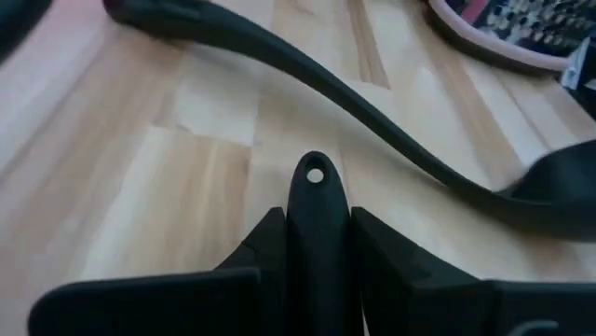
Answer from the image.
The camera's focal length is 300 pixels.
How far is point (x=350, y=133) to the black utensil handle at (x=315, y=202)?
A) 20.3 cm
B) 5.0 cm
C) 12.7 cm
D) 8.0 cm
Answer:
B
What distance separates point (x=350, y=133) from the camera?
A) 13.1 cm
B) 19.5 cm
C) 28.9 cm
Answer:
A
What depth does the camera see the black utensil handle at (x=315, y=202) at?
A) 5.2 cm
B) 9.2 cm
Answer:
B
